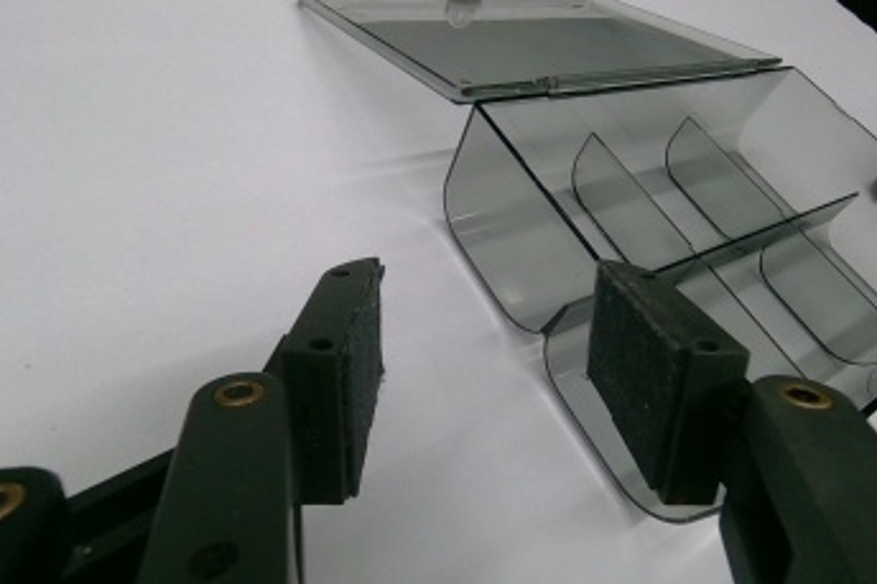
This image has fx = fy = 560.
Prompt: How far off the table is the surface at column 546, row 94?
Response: It's 4.5 cm up.

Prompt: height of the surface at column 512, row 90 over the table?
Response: It's 4.6 cm up.

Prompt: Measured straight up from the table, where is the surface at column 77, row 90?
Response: Its height is 0.0 cm.

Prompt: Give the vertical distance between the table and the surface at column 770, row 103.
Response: It's 2.9 cm up.

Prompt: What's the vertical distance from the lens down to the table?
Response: The camera is at 13.5 cm.

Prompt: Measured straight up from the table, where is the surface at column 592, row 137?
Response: It's 2.5 cm up.

